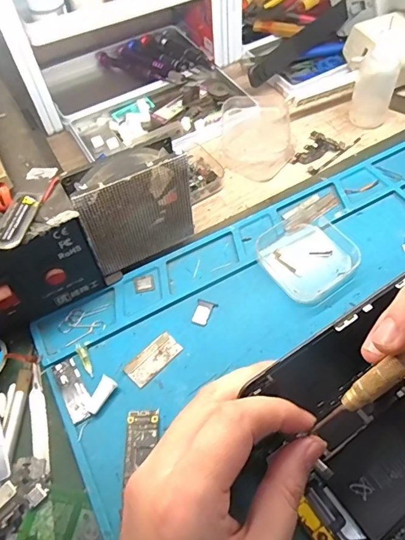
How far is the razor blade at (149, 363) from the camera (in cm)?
28.1
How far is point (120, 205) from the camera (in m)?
0.288
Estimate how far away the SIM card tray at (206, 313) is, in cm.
29.7
